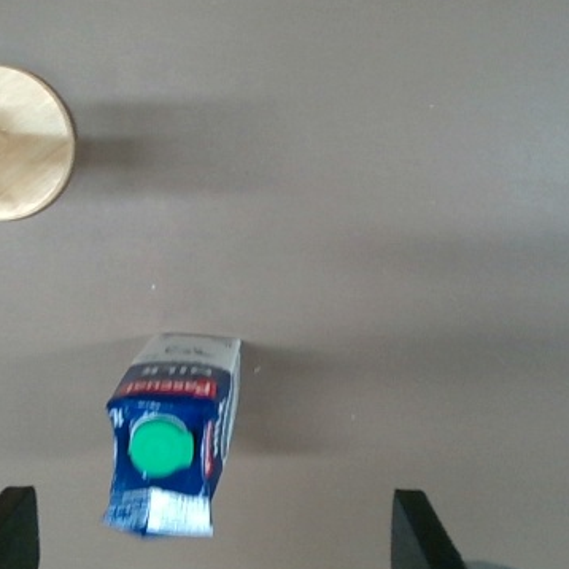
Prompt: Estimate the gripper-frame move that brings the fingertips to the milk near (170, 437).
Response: 36 mm left, 34 mm down, 178 mm forward.

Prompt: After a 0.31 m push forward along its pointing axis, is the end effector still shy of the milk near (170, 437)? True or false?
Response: False.

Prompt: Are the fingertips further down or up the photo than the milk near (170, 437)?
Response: Down.

